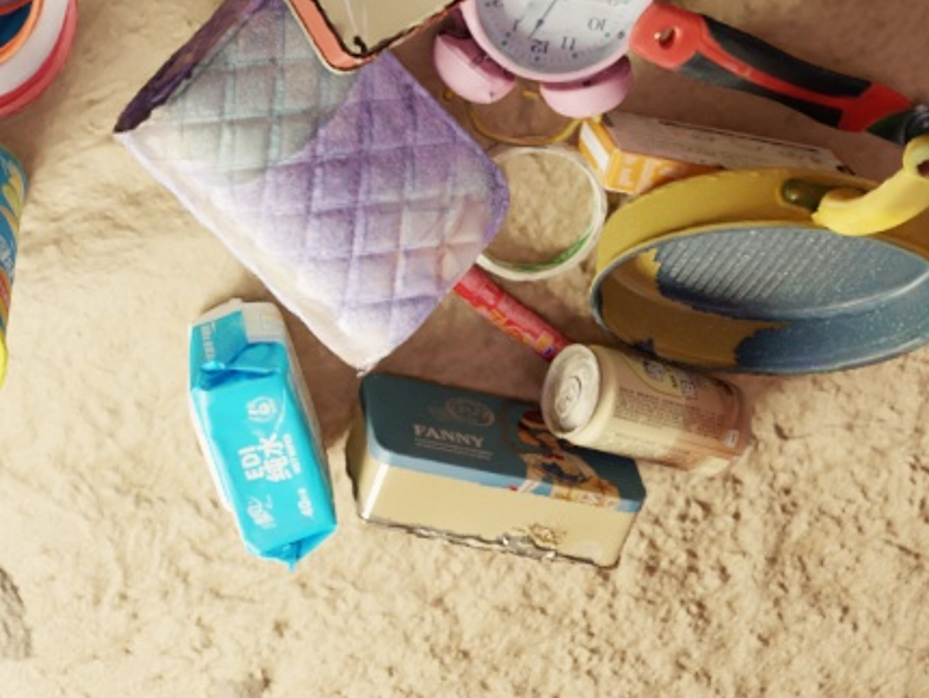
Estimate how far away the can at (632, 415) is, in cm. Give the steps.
Edge pixels: (542, 385), (749, 433)
Real span ≈ 12.4 cm
Apparent span = √((749 − 542)² + (433 − 385)²) = 212 px
Focal length ≈ 1980 px
Depth = focal length × real span ÷ apparent span = 1980 × 12.4 ÷ 212 = 115.8 cm
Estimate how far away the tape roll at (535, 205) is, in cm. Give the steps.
Edge pixels: (539, 145), (539, 282)
Real span ≈ 7.8 cm
Apparent span = 282 − 145 = 137 px
Depth = focal length × real span ÷ apparent span = 1980 × 7.8 ÷ 137 = 112.7 cm
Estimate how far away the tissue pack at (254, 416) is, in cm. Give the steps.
Edge pixels: (218, 305), (294, 564)
Real span ≈ 15.5 cm
Apparent span = √((294 − 218)² + (564 − 305)²) = 270 px
Depth = focal length × real span ÷ apparent span = 1980 × 15.5 ÷ 270 = 113.7 cm
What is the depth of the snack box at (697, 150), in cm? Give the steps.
Edge pixels: (590, 166), (827, 148)
Real span ≈ 13.2 cm
Apparent span = √((827 − 590)² + (166 − 148)²) = 238 px
Depth = focal length × real span ÷ apparent span = 1980 × 13.2 ÷ 238 = 109.8 cm
